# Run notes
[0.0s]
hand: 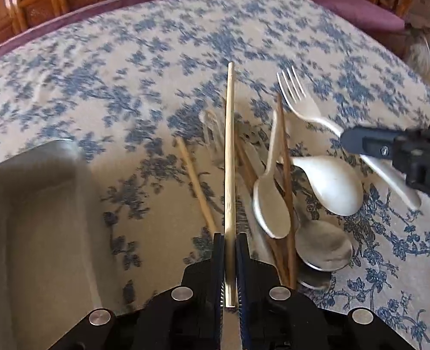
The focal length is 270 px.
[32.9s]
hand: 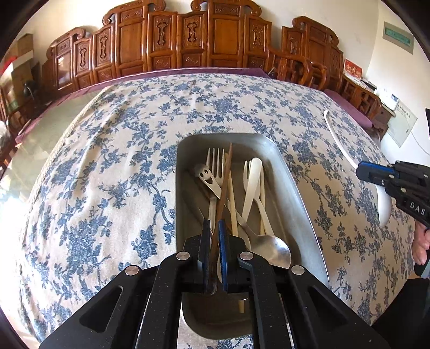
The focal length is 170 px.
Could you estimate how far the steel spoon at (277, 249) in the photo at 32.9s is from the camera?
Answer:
I'd say 149mm.
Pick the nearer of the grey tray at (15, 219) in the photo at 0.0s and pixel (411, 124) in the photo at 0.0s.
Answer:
I'd say the grey tray at (15, 219) in the photo at 0.0s.
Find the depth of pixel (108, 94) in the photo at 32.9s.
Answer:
Pixel (108, 94) in the photo at 32.9s sits about 418mm away.
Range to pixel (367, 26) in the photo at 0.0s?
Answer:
Estimated at 785mm.
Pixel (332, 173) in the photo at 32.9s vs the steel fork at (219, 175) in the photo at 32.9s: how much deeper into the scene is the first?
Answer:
It's 43mm deeper.
